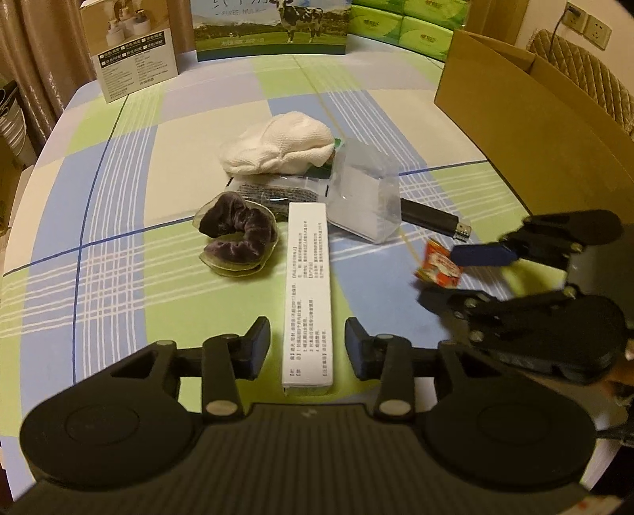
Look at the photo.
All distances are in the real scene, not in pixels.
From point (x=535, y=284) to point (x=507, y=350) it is 16.2 cm.
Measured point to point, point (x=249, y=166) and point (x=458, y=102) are 30.8 cm apart.
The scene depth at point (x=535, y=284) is 22.7 cm.
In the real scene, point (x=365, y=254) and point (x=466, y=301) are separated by 9.4 cm, point to point.
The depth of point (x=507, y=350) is 12.0 cm.
